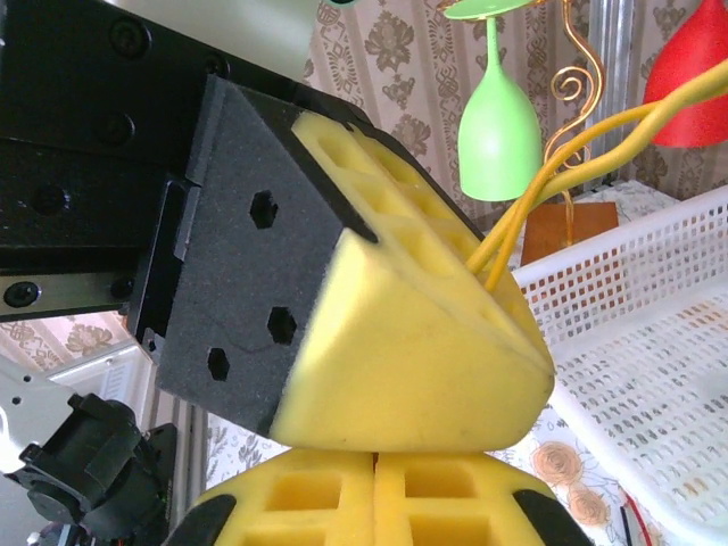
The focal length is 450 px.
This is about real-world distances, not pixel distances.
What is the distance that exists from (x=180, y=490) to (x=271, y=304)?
482 mm

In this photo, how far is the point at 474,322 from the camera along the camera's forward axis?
0.199 ft

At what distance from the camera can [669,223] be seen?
449mm

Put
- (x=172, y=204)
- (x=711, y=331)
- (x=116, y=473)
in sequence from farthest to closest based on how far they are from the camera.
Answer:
(x=711, y=331) → (x=116, y=473) → (x=172, y=204)

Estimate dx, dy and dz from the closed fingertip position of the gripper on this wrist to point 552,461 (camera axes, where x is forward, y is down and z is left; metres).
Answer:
(0.291, 0.129, -0.160)

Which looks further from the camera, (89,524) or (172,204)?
(89,524)

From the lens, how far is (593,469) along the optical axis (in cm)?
37.0

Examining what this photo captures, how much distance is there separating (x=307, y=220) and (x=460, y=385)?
31 millimetres

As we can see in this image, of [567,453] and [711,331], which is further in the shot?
[711,331]

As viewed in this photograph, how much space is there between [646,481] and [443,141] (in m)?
0.530

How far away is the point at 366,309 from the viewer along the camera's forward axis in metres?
0.057

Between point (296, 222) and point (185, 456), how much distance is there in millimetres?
514

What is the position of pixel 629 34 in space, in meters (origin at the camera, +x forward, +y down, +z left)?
(0.626, -0.339, -0.374)

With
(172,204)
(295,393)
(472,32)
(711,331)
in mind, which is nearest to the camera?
(295,393)

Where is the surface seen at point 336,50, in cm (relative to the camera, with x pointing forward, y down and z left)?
(56.9, -28.6, 4.0)

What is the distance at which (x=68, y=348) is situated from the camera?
675mm

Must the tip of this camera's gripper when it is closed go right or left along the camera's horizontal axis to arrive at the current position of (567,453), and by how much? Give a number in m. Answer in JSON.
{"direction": "right", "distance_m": 0.174}

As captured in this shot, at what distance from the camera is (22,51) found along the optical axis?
0.063 metres

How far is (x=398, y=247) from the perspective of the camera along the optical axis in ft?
0.204

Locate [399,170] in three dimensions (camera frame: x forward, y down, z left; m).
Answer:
(0.097, -0.022, -0.007)

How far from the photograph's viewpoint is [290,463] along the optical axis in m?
0.073

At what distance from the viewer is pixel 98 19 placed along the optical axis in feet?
0.219

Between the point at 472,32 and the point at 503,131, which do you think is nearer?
the point at 503,131

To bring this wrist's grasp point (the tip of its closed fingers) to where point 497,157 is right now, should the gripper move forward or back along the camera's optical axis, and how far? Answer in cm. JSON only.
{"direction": "forward", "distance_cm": 31.5}

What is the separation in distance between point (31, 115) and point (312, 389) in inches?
2.35

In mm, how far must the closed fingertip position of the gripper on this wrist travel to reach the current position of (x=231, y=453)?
441

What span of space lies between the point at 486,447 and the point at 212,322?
0.048 meters
